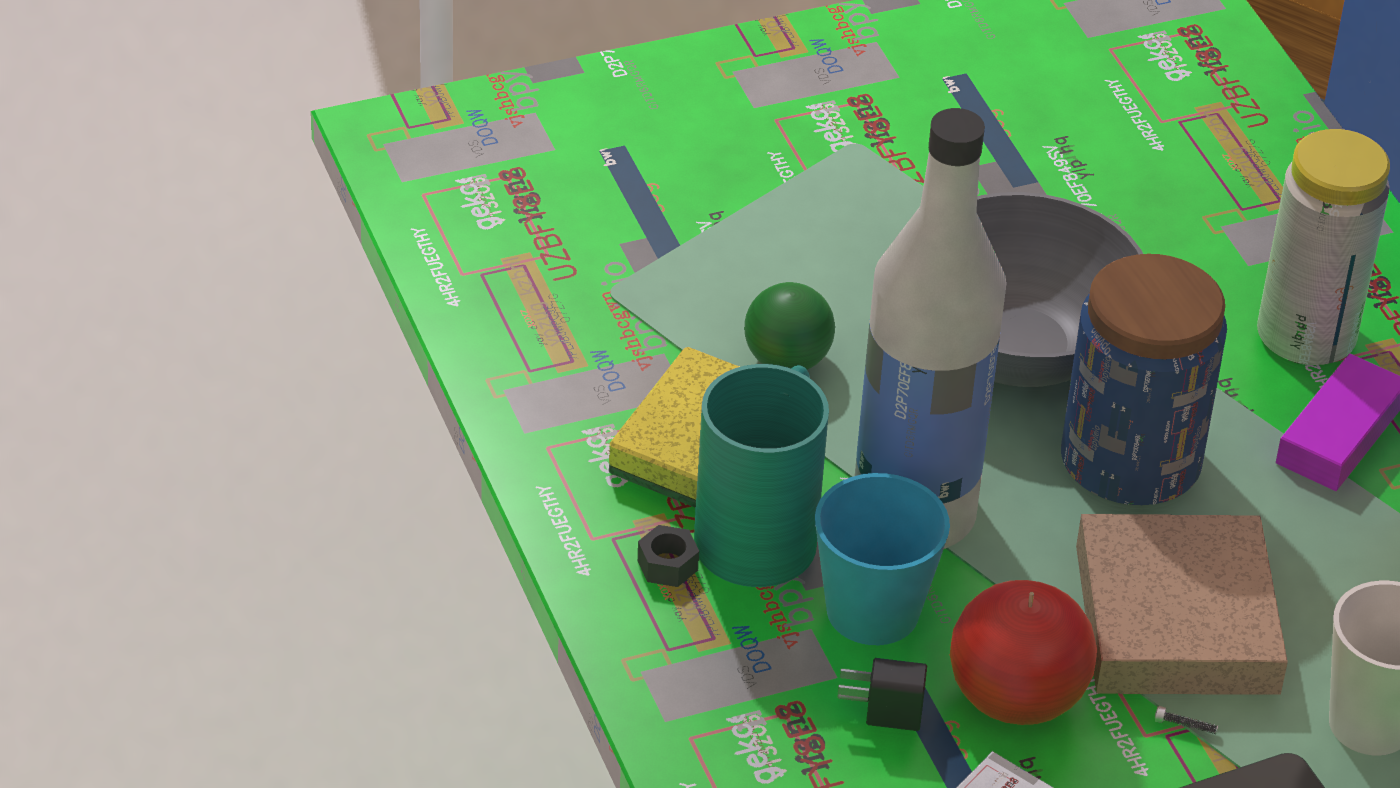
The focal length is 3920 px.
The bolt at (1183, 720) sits 2.25 m from the camera.
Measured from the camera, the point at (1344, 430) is 2.41 m away.
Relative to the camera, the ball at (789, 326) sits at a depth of 2.42 m.
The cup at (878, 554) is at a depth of 2.32 m.
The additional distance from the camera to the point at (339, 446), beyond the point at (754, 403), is 0.96 m.
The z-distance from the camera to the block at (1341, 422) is 2.41 m.
